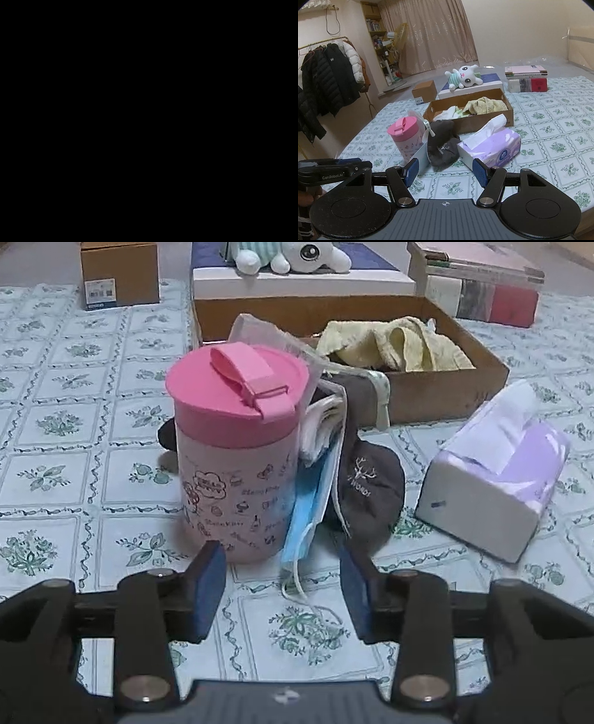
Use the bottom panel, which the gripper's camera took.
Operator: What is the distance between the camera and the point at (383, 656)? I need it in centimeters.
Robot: 29.4
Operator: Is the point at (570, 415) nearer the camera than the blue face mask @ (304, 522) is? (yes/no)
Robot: no
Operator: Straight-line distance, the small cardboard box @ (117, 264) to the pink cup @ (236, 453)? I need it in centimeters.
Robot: 52.0
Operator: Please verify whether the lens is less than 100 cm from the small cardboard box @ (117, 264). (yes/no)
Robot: yes
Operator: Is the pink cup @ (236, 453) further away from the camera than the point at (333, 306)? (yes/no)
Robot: no
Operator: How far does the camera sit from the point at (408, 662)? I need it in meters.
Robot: 0.071
